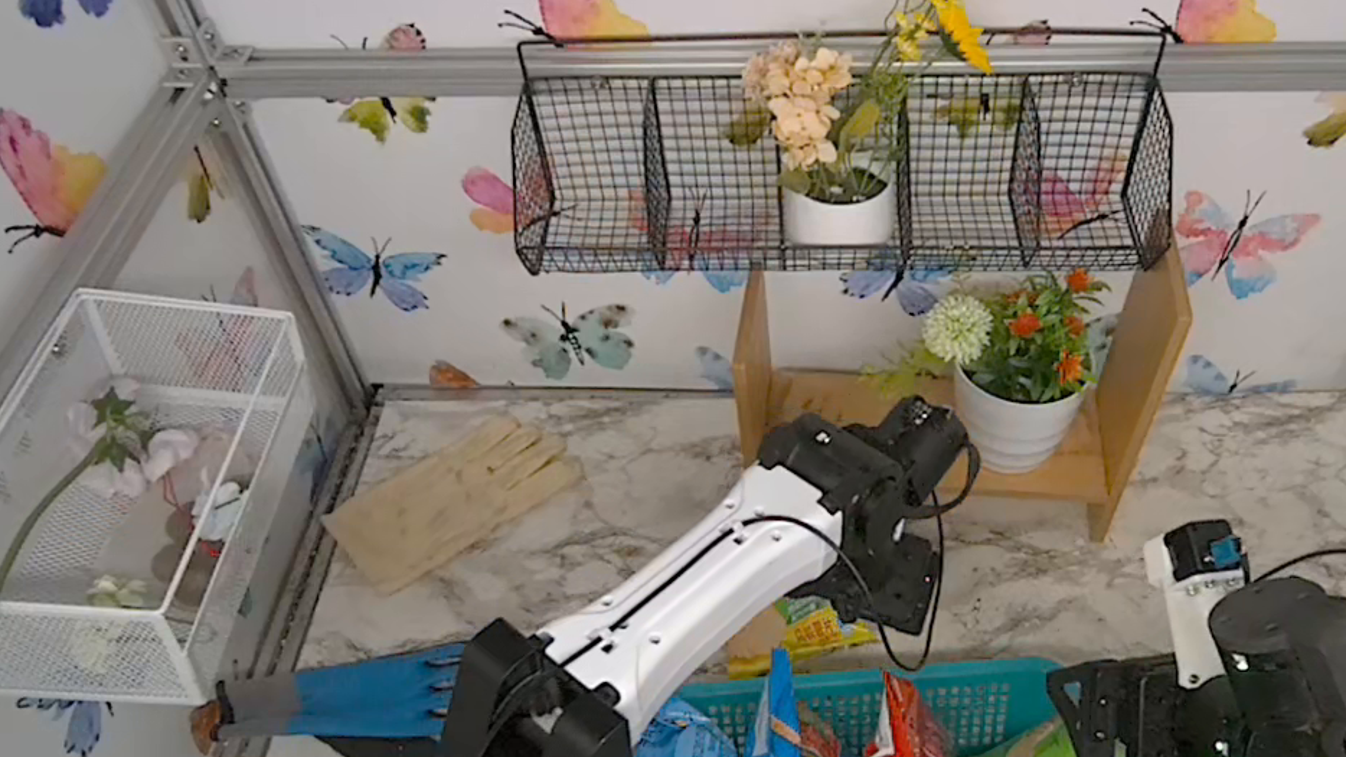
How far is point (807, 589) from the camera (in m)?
0.80
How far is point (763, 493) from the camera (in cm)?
61.4
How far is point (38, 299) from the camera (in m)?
0.75
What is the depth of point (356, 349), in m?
1.22
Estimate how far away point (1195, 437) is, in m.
1.20
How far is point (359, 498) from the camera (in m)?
1.14
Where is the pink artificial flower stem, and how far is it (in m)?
(126, 449), 0.761 m
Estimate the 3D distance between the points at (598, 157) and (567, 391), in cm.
33.5
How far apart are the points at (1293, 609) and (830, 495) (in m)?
0.25
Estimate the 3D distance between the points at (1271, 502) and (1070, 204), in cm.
38.5
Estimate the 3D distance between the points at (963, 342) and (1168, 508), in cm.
32.6
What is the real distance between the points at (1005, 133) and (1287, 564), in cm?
52.4
